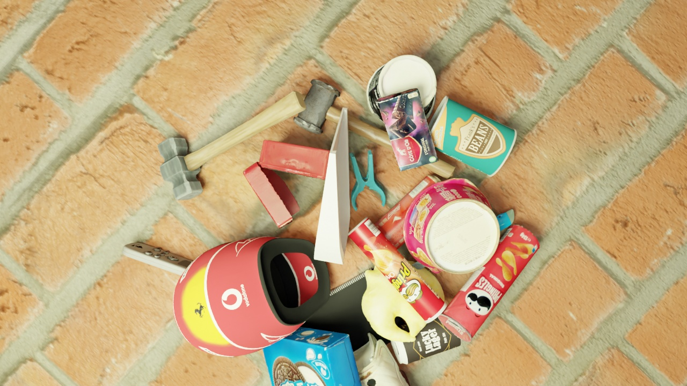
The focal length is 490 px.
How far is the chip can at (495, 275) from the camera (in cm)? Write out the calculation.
Edge pixels: (530, 231), (451, 332)
True size across the view ≈ 24.1 cm
Size in pixels = √((530 - 451)² + (332 - 231)²) = 128 px
Distance = focal length × true size / size in pixels = 490 × 24.1 / 128 = 92.3 cm
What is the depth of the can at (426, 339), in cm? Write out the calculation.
Edge pixels: (397, 360), (458, 338)
True size across the view ≈ 12.6 cm
Size in pixels = √((458 - 397)² + (360 - 338)²) = 65 px
Distance = focal length × true size / size in pixels = 490 × 12.6 / 65 = 95.0 cm
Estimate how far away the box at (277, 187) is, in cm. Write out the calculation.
Edge pixels: (329, 151), (274, 222)
True size across the view ≈ 16.6 cm
Size in pixels = √((329 - 274)² + (222 - 151)²) = 90 px
Distance = focal length × true size / size in pixels = 490 × 16.6 / 90 = 90.4 cm
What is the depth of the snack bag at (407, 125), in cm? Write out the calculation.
Edge pixels: (396, 93), (417, 167)
True size across the view ≈ 13.8 cm
Size in pixels = √((417 - 396)² + (167 - 93)²) = 77 px
Distance = focal length × true size / size in pixels = 490 × 13.8 / 77 = 87.8 cm
